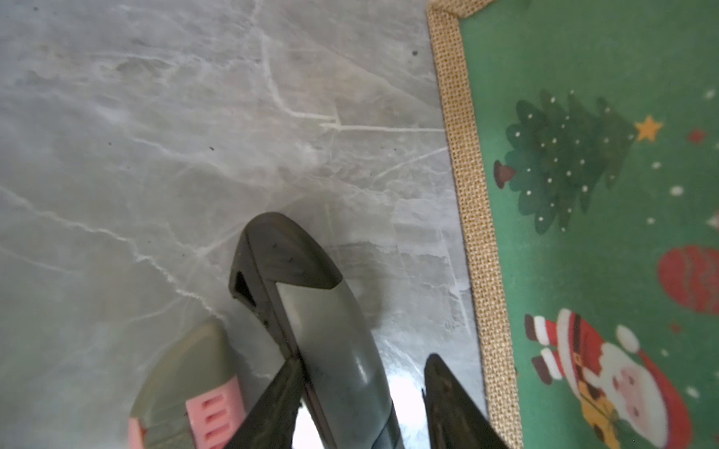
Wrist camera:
How far away does point (605, 412) sit from the point where this was shot in cm? Leave out the unit.
=> 10.1
Need depth of point (187, 34) from the camera. In cm, please. Leave out the unit.
=> 11.0
Looking at this photo, what's the depth of point (317, 171) in cm? Leave out the unit.
=> 12.0
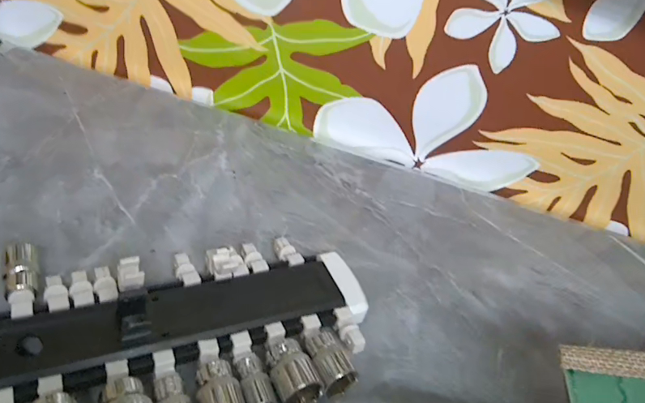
How far away does point (160, 35) sit from the point where this was shot in cm? Leave out the unit.
=> 51.6
Need depth of point (281, 130) from the camera. In cm, please. Leave out the unit.
=> 53.5
Looking at this photo, what's the depth of point (43, 117) in cm? Leave out the unit.
=> 44.1
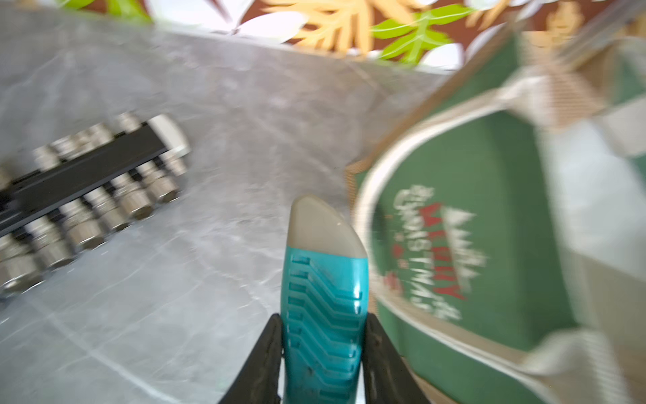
How far away does point (334, 115) sit from the point where this was shot in cm? Leave out the unit.
=> 37.4
Need depth of point (402, 387) from the camera. In cm, please. Leave out the unit.
=> 6.0
Looking at this photo, what's the depth of point (520, 207) in cm? Leave out the unit.
=> 12.9
